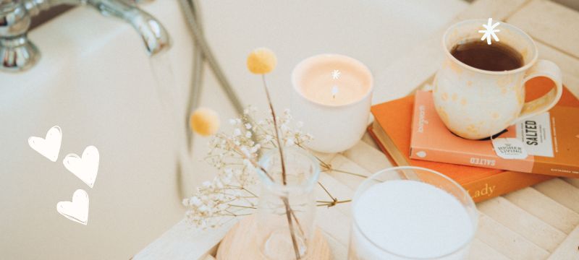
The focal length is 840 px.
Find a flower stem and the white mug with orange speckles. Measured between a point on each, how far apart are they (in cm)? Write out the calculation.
Flower stem: pixel (276, 131), depth ≈ 69.2 cm
White mug with orange speckles: pixel (489, 89), depth ≈ 81.1 cm
Offset across the image ≈ 20.8 cm
Depth offset = 81.1 - 69.2 = 11.9 cm
Total distance = √(offset across the image² + depth offset²) = √(20.8² + 11.9²) = 24.0 cm
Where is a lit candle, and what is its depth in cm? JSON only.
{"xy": [332, 100], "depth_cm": 87.2}
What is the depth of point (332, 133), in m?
0.857
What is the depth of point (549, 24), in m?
1.067
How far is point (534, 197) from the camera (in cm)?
86.5
